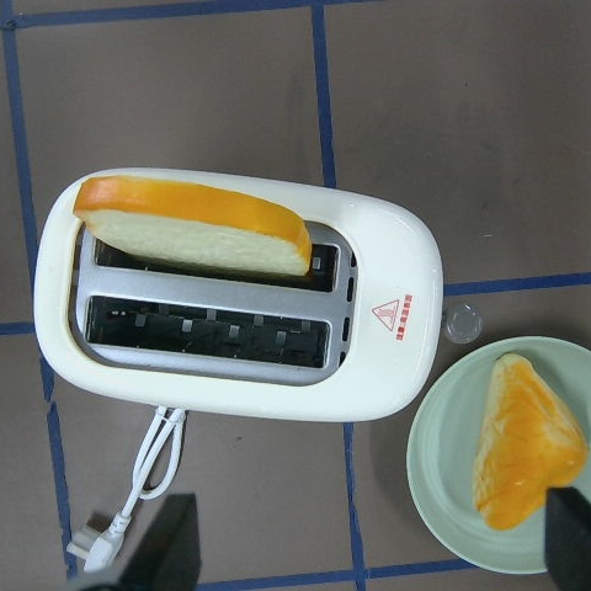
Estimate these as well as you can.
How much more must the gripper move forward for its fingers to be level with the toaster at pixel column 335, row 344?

0.157 metres

